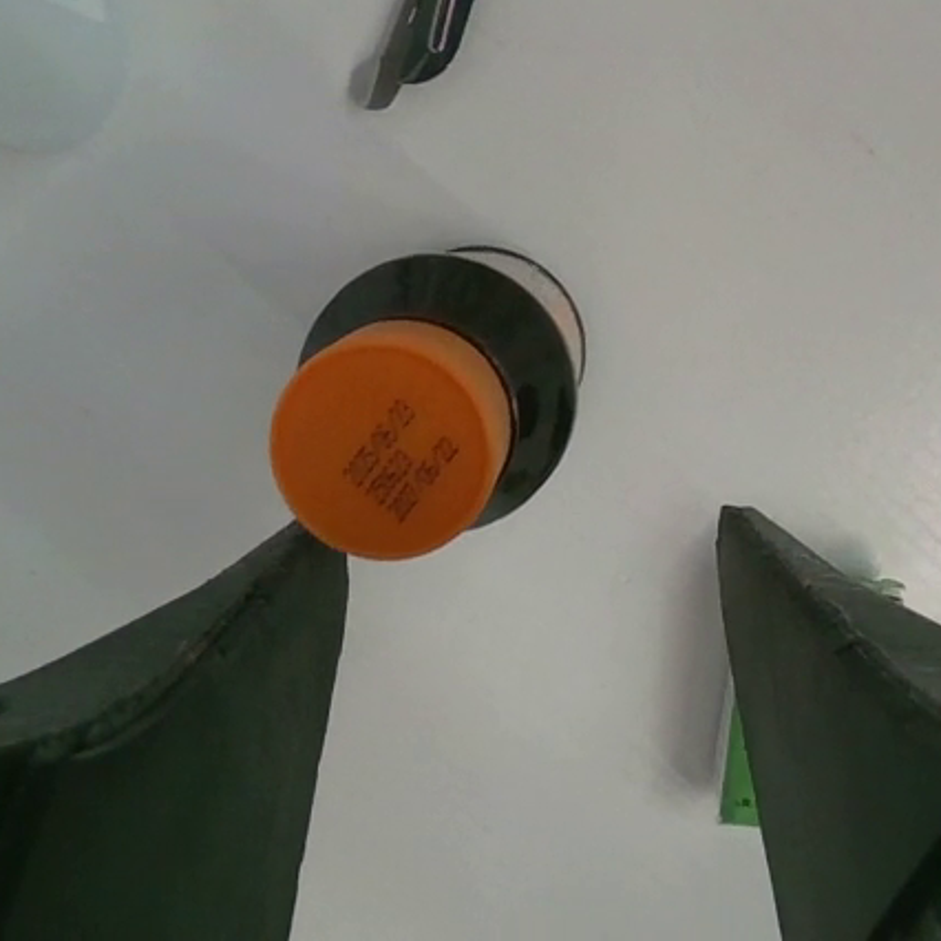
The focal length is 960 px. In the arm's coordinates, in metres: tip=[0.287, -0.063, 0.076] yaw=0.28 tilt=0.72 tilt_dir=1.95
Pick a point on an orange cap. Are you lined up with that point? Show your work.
Orange cap: pixel (389, 427)
Spot straight below the gripper: (559, 443)
Error right in the image: about -0.015 m
Error up in the image: about 0.022 m
Image right, in the arm's axes = (cos(yaw), sin(yaw)) = (cos(0.28), sin(0.28)) = (0.961, 0.276)
Image up, in the arm's axes = (-sin(yaw), cos(yaw)) = (-0.276, 0.961)
Move = error right * image right + error up * image up = -0.015 * (0.961, 0.276) + 0.022 * (-0.276, 0.961) = (-0.020, 0.017) m
Target = tip + move = (0.287, -0.063) + (-0.020, 0.017) = (0.267, -0.046) m
Distance to move = sqrt((-0.020)^2 + 0.017^2) = 0.026 m
Lined up (within 0.02 m)? 0.026 >= 0.02, so no
